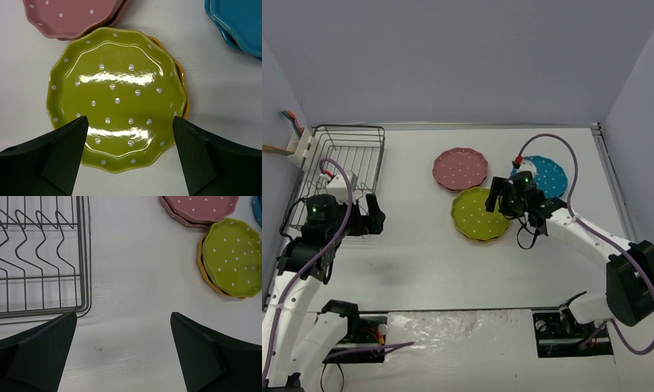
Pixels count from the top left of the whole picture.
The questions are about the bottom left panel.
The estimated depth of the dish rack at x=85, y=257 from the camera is 34.1 centimeters.
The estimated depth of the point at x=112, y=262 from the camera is 35.1 centimeters.
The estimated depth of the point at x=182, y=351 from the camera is 11.8 centimeters.
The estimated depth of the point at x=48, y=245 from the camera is 32.9 centimeters.
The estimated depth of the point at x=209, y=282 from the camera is 36.6 centimeters.
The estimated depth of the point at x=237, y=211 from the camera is 43.3 centimeters.
